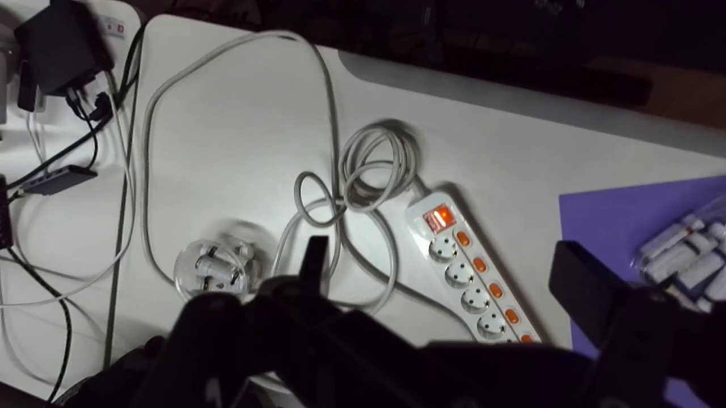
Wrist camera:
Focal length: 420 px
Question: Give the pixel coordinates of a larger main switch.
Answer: (439, 218)

